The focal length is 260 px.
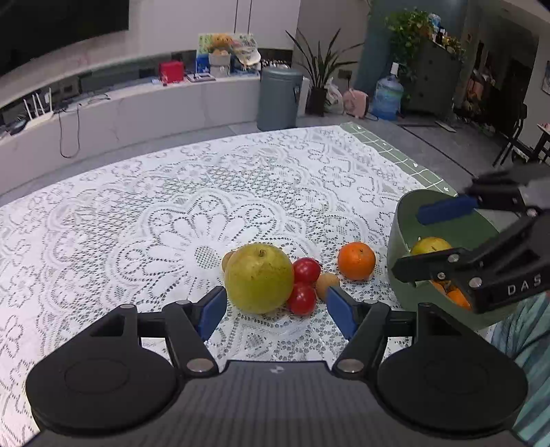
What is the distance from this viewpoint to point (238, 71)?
1453 millimetres

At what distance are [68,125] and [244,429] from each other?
1.556 meters

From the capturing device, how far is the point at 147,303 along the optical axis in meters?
0.230

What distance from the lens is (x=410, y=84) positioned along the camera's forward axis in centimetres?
204.0

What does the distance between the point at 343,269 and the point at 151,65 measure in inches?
66.39

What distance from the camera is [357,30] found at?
5.487 feet

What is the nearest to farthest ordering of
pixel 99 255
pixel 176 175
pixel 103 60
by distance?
pixel 99 255 → pixel 176 175 → pixel 103 60

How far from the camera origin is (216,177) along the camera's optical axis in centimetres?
39.8

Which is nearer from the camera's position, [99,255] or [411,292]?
[411,292]

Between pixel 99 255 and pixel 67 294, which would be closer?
pixel 67 294

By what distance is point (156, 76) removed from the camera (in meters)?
1.310

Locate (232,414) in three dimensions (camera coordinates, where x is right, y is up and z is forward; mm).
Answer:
(-9, -37, 42)

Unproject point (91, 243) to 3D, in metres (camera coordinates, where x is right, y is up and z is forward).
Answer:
(-0.241, -0.018, 0.272)

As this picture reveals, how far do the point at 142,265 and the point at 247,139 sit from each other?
0.343 m

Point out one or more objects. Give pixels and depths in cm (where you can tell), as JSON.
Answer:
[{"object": "orange mandarin", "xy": [356, 260], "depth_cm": 26.3}, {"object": "big yellow-green pear", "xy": [260, 277], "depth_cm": 20.1}, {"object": "small brown kiwi", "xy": [327, 284]}, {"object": "white lace tablecloth", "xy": [144, 213]}, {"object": "part-filled green plastic bowl", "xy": [400, 237], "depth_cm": 21.7}]

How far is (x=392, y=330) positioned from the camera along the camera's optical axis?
9.1cm

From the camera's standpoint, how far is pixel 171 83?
1.241 metres

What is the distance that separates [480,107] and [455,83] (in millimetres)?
1622
